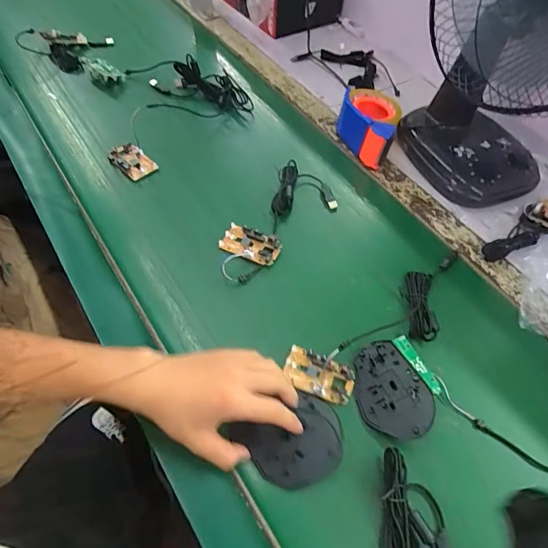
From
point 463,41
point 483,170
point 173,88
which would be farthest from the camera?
point 173,88

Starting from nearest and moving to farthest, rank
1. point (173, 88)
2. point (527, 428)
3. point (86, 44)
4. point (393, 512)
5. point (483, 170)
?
point (393, 512)
point (527, 428)
point (483, 170)
point (173, 88)
point (86, 44)

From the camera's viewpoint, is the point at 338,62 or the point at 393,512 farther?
the point at 338,62

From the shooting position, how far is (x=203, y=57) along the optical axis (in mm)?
1002

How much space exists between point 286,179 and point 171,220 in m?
0.190

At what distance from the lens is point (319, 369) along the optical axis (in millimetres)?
475

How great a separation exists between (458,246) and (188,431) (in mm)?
443

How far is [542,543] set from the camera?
27.9 centimetres

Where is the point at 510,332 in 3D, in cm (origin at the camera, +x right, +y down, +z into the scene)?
(29.9, 7.3, 51.2)

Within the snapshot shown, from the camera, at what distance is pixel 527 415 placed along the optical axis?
464 millimetres

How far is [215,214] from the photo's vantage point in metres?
0.652

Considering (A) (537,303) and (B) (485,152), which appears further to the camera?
(B) (485,152)

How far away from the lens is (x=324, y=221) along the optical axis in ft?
2.056

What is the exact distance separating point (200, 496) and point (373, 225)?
17.05 inches

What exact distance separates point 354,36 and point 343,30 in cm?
3.0

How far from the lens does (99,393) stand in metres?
0.393

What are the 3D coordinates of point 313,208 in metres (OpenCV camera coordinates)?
(0.061, -0.100, 0.634)

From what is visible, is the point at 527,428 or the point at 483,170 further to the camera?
the point at 483,170

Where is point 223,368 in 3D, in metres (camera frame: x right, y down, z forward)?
(-0.049, 0.093, 0.411)

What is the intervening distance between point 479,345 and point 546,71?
395mm

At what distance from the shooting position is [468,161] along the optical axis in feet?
2.115

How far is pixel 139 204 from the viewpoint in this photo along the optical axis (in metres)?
0.662

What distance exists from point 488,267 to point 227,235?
0.369 meters
